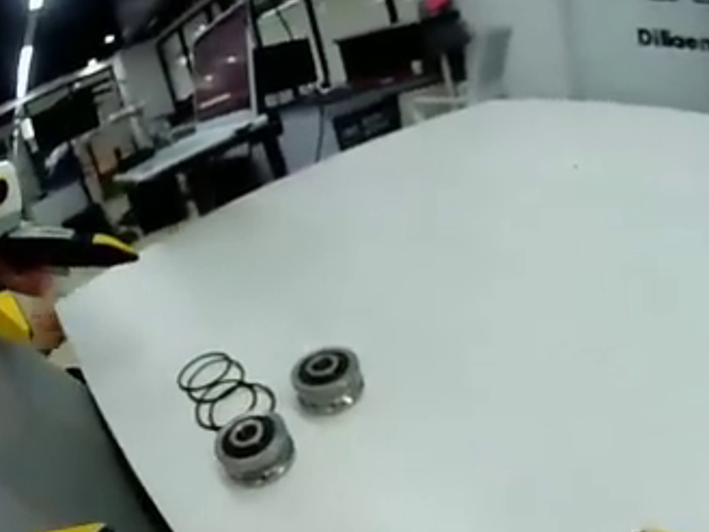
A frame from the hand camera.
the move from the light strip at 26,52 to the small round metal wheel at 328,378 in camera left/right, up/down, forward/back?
3449 millimetres to the right, 2588 millimetres down and 2760 millimetres back.

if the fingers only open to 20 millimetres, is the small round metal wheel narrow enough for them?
No.

